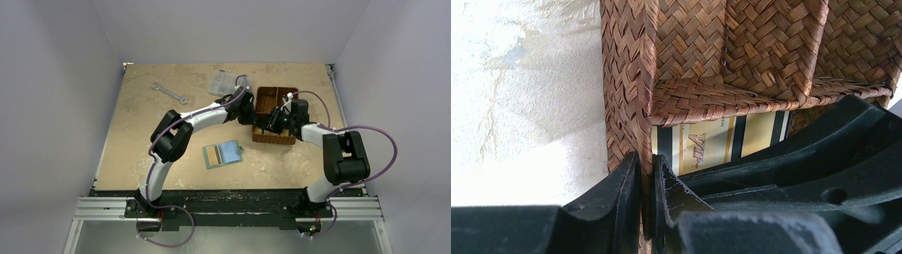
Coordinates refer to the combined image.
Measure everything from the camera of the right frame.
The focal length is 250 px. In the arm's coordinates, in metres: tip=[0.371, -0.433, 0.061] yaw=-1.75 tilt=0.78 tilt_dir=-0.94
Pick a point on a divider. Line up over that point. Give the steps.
Divider: pixel (735, 94)
Going straight down, the gripper lands at: (614, 133)
Error right in the picture ≈ 0.058 m
Error up in the picture ≈ 0.034 m
Picture right, in the arm's axes = (cos(yaw), sin(yaw)) = (cos(-1.75), sin(-1.75)) = (-0.178, -0.984)
Picture up, in the arm's axes = (-sin(yaw), cos(yaw)) = (0.984, -0.178)
Move = error right × picture right + error up × picture up = 0.058 × (-0.178, -0.984) + 0.034 × (0.984, -0.178) = (0.023, -0.063) m
New position = tip + move = (0.371, -0.433) + (0.023, -0.063) = (0.394, -0.496) m
Length of the move = √(0.023² + (-0.063)²) = 0.067 m
Lined up before the move (within 0.02 m)? 0.067 ≥ 0.02, so no
